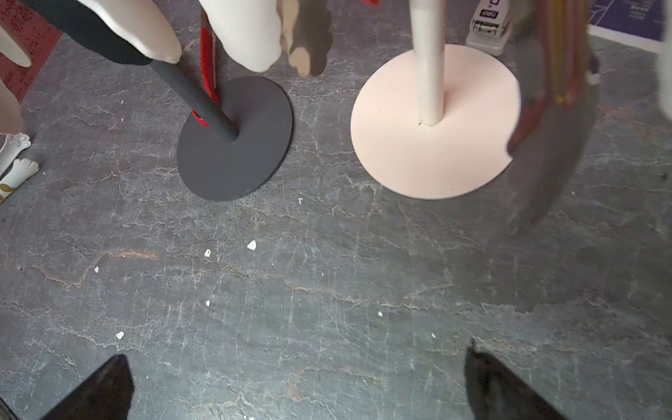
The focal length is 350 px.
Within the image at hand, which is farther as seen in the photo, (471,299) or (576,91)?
(471,299)

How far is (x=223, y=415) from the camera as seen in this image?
0.932 ft

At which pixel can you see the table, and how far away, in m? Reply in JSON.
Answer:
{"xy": [289, 279], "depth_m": 0.302}

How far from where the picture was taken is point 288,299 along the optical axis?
29.8cm

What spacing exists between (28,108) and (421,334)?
2.090 ft

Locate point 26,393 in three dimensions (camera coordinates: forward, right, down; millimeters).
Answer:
(337, -321, 177)

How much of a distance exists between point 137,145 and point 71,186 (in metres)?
0.11

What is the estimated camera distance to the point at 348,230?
302 mm

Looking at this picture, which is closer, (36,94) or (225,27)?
(225,27)

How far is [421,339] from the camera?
0.872ft

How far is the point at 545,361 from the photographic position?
0.24 m

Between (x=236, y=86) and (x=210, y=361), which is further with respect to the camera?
(x=236, y=86)

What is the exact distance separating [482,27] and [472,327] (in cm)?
22.2

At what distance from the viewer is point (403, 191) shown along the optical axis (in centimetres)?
29.6

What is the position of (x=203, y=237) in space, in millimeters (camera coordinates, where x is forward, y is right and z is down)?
(336, -134, 25)

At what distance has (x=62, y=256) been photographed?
37.8 cm

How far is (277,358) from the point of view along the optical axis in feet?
0.94

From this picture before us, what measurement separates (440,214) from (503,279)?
5.9cm
